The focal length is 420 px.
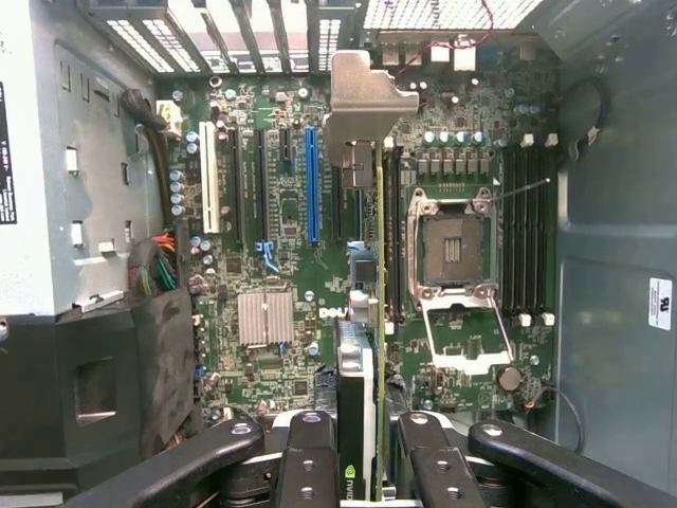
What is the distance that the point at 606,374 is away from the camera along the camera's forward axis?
11.70 inches

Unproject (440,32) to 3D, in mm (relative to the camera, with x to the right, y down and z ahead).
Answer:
(76, -166, 303)

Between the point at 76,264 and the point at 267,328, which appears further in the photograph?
the point at 267,328

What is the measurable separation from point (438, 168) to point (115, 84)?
0.792 ft

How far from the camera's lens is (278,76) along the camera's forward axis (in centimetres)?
33.4

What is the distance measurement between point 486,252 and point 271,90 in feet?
0.73

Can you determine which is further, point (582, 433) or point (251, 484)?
point (582, 433)

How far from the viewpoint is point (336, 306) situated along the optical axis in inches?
13.82

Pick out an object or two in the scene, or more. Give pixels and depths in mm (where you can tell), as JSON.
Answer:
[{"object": "gpu", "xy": [357, 369]}, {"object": "white sticker", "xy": [658, 305], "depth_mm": 250}, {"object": "green motherboard", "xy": [274, 211], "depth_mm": 342}, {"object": "ribbed silver heatsink", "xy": [266, 318], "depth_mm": 344}, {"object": "square CPU socket", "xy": [452, 248], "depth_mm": 350}]

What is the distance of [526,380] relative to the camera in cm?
36.1

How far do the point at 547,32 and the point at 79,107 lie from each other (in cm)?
30.1

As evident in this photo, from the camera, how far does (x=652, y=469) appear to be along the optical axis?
10.02 inches

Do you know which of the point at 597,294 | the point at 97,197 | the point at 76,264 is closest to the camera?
the point at 76,264

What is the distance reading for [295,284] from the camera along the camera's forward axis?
1.140 feet

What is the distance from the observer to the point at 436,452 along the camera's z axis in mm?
91

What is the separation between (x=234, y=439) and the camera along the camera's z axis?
9.5 centimetres

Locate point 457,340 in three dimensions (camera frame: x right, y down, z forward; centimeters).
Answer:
(10.4, 7.0, 36.0)
